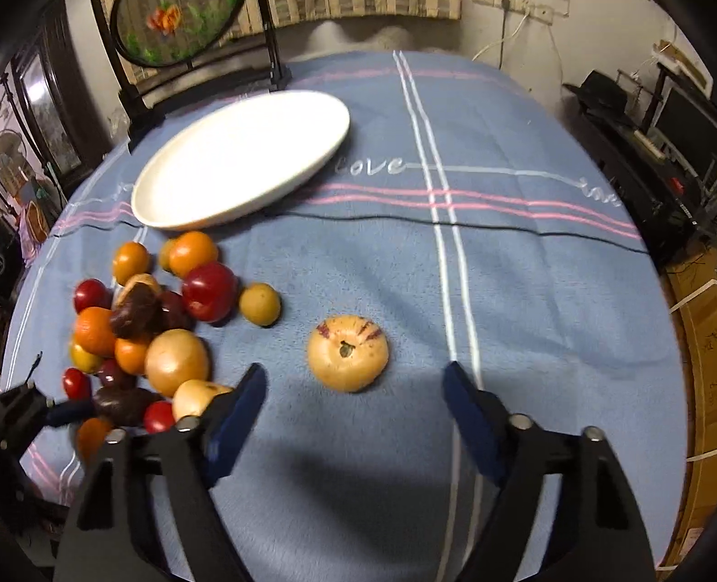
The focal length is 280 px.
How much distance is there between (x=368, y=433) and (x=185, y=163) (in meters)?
0.355

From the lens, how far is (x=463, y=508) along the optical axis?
104mm

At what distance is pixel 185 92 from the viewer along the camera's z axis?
379 mm

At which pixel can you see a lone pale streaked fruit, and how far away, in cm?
(347,353), 13.3 cm

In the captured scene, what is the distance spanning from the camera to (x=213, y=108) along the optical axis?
40.0cm

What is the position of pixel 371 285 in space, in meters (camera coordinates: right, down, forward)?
(0.008, -0.004, 0.176)

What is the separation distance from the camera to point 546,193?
20.1 centimetres

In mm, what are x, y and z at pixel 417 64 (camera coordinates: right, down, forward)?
(109, -418, 382)

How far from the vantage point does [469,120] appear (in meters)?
0.266

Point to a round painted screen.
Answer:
(173, 23)

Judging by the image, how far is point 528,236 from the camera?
0.182 meters

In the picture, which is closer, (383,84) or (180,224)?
(180,224)

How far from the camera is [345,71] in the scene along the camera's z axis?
0.391 meters

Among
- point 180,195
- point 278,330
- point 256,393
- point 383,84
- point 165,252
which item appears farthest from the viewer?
point 383,84

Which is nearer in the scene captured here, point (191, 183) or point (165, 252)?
point (165, 252)

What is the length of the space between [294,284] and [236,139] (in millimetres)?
246

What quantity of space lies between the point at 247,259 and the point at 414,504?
192mm

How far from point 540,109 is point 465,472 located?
491mm

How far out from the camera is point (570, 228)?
182 millimetres
